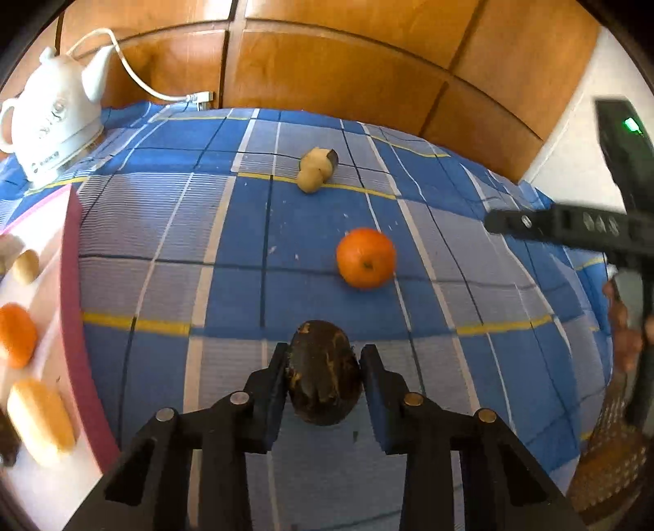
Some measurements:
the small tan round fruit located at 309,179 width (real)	24 millimetres
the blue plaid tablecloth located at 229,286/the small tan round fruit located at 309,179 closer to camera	the blue plaid tablecloth
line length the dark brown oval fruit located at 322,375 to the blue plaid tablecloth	87 millimetres
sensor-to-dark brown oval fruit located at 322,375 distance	91 millimetres
